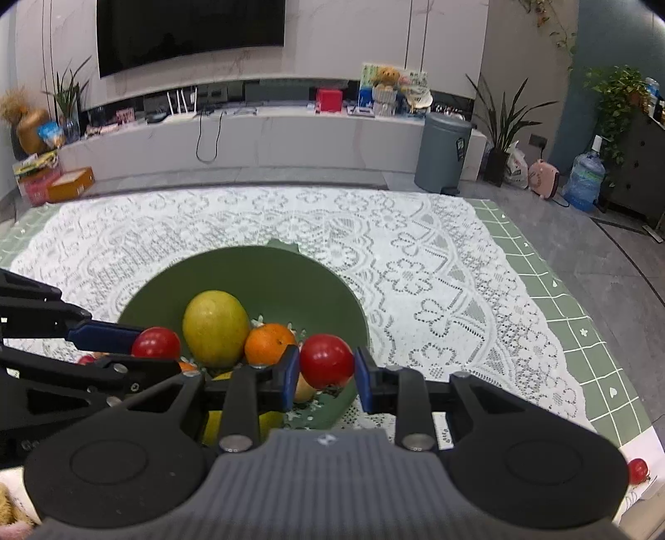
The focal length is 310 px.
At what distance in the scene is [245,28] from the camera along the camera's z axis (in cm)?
122.7

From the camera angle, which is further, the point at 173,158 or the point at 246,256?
the point at 173,158

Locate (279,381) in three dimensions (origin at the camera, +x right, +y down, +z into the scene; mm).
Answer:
(-16, 34, 100)

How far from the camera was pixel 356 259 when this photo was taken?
0.40 m

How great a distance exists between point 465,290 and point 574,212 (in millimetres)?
2023

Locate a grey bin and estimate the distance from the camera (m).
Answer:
(442, 154), 1.387 m

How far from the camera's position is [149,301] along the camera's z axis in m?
0.23

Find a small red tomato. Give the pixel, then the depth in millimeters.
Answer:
[156,342], 155 millimeters

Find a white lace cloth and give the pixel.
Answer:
(415, 266)

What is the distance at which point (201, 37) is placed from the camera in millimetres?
1228

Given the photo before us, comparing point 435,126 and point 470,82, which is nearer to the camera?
point 435,126

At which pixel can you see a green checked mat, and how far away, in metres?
(552, 299), 0.361 metres

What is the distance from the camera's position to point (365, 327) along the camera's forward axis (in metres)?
0.21

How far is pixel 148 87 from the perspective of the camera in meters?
1.44

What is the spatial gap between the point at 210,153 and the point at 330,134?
2.197 feet

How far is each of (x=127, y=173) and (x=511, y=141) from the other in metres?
2.41

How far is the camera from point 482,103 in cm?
156.9

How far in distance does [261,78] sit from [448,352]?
5.968 feet

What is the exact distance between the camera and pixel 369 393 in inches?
3.85

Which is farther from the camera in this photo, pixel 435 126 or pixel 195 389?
pixel 435 126

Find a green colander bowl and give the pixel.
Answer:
(257, 274)

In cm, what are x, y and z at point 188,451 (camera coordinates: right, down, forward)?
(-2.8, 3.4, 5.0)
